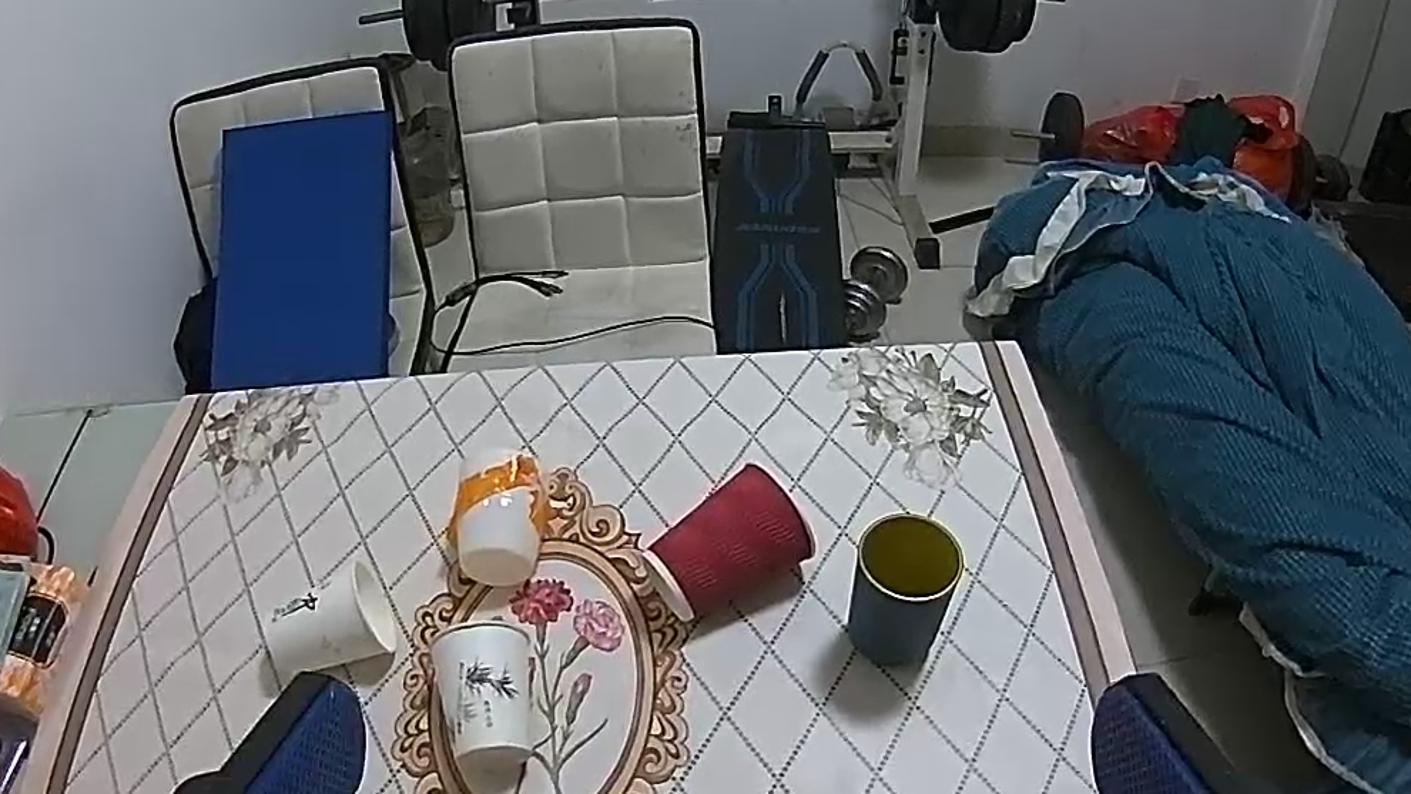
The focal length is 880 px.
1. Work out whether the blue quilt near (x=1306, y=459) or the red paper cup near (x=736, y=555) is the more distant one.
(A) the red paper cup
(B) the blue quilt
(B) the blue quilt
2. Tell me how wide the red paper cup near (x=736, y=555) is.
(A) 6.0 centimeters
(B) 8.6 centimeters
(B) 8.6 centimeters
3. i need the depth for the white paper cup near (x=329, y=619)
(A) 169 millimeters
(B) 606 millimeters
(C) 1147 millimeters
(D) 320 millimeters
(B) 606 millimeters
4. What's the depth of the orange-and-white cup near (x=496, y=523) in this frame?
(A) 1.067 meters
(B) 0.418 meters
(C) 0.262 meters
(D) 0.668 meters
(D) 0.668 meters
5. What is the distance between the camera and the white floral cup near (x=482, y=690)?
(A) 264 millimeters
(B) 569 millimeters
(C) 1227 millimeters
(B) 569 millimeters
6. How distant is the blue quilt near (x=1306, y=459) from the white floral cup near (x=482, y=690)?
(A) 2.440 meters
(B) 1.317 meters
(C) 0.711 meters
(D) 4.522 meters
(B) 1.317 meters
